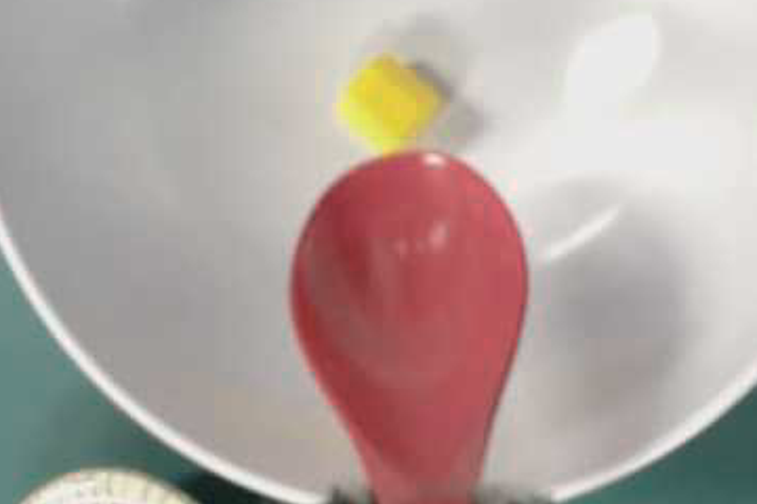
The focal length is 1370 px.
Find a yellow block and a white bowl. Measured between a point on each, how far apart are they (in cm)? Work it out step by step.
Yellow block: pixel (387, 99), depth ~ 23.3 cm
White bowl: pixel (154, 332), depth ~ 22.9 cm
Offset in the image plane ~ 5.6 cm
Depth offset = 23.3 - 22.9 = 0.4 cm
Straight-line distance = sqrt(offset in the image plane**2 + depth offset**2) = sqrt(5.6**2 + 0.4**2) = 5.6 cm
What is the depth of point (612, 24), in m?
0.235
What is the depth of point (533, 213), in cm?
24.4
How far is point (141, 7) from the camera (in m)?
0.238
